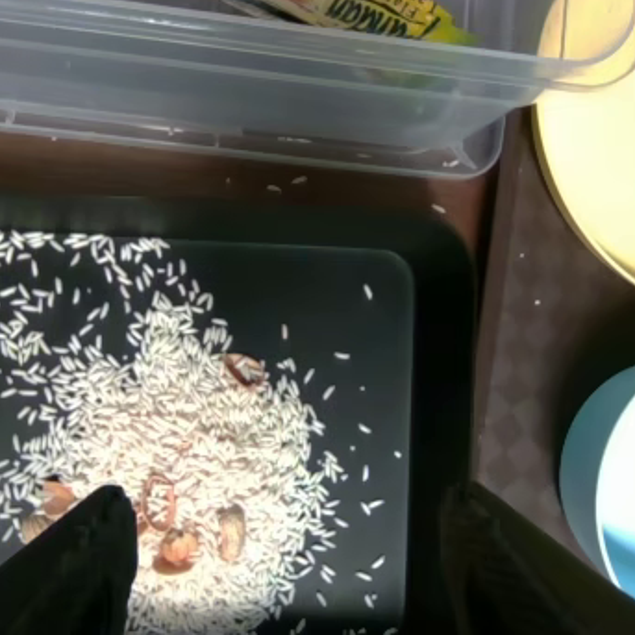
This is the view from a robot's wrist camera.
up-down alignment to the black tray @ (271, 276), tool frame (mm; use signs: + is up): -29
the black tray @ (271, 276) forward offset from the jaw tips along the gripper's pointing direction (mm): 160
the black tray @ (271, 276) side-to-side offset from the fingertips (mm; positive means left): 4
